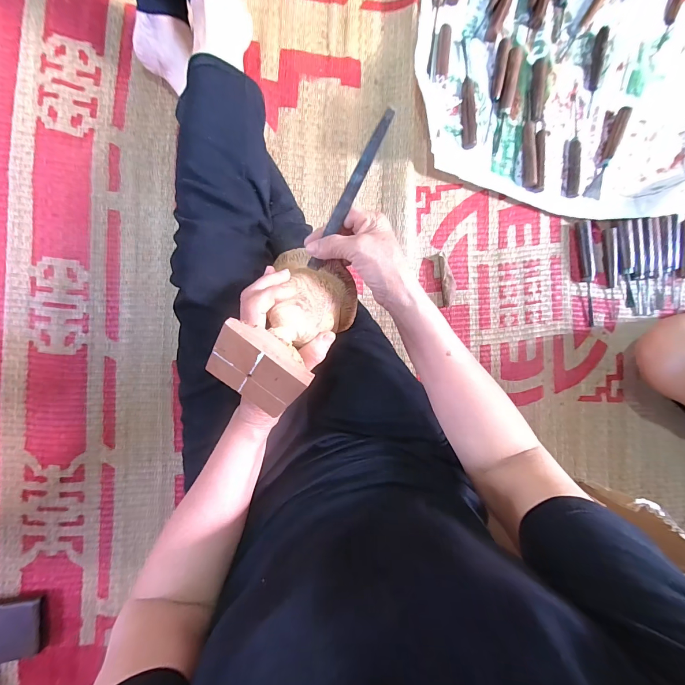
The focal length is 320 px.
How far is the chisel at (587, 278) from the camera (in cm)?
58.2
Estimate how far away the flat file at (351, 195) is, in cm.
32.2
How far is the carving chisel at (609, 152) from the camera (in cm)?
58.2
